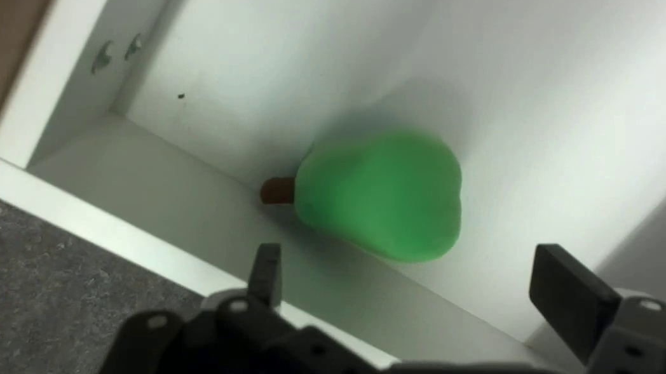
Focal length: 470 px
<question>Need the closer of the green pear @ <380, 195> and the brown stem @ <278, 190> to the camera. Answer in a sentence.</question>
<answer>Between the green pear @ <380, 195> and the brown stem @ <278, 190>, the one closer to the camera is the green pear.</answer>
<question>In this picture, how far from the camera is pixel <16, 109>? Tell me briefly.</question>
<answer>Pixel <16, 109> is at a depth of 13.6 centimeters.</answer>
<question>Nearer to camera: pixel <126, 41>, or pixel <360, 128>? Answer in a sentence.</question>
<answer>Of pixel <126, 41> and pixel <360, 128>, the one in front from the camera's view is pixel <126, 41>.</answer>
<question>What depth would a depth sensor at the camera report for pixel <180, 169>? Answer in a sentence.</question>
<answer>Seen from the camera, pixel <180, 169> lies at a depth of 21.8 centimeters.</answer>
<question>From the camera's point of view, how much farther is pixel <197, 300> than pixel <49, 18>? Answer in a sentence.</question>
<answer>Subtracting the depth of pixel <49, 18> from that of pixel <197, 300> gives 97.1 centimeters.</answer>
